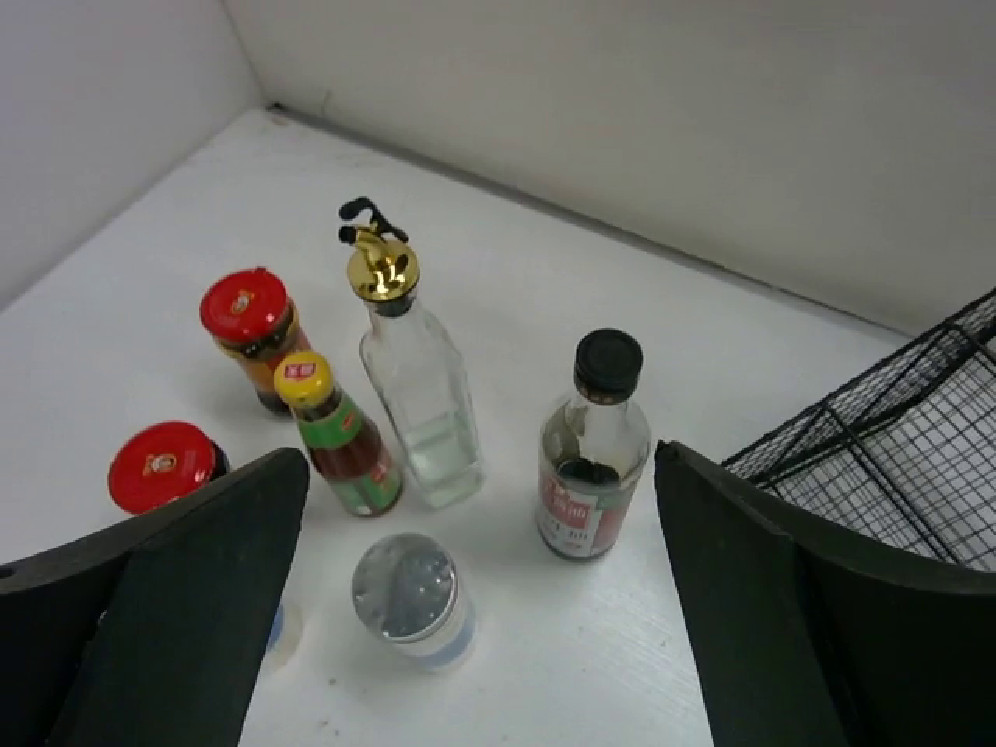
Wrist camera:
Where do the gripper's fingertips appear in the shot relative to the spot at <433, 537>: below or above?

above

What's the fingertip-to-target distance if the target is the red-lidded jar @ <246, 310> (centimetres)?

35.8 cm

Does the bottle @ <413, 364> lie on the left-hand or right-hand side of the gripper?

left

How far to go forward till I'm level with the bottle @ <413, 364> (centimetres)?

14.6 cm

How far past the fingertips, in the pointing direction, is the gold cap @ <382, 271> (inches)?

5.8 in

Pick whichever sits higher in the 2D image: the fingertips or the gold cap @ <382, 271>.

the gold cap @ <382, 271>

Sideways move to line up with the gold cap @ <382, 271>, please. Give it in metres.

left 0.051 m

